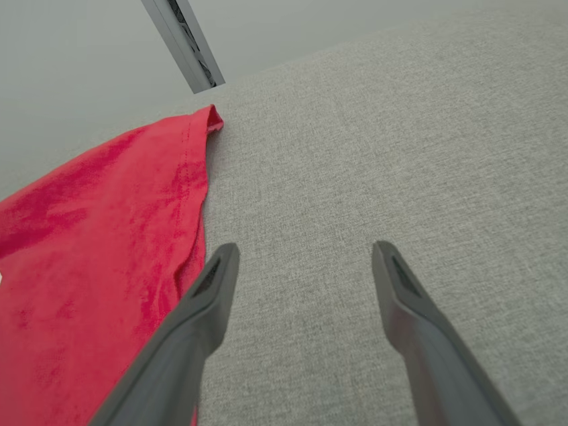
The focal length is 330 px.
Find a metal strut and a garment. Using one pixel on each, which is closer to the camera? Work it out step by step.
Metal strut: at (174, 22), depth: about 54.2 cm
Garment: at (73, 257), depth: about 18.2 cm
Compare the depths: 18.2 < 54.2
Answer: garment
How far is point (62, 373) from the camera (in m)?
0.140
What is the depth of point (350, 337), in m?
0.128
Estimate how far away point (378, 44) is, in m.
0.308
